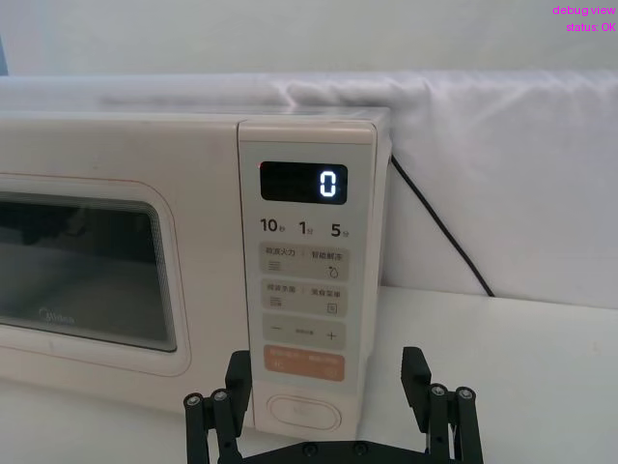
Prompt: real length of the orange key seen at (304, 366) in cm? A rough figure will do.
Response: 6 centimeters

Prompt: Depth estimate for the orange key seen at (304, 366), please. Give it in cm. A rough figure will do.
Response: 27 centimeters

